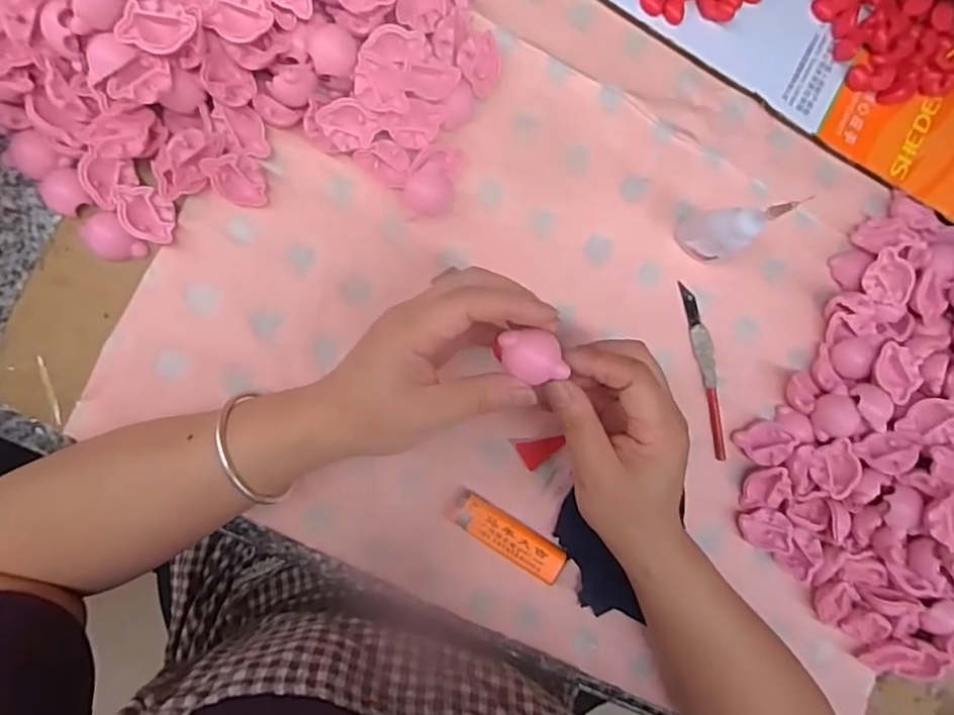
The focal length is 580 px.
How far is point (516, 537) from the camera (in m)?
0.356
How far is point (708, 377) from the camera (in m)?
0.386
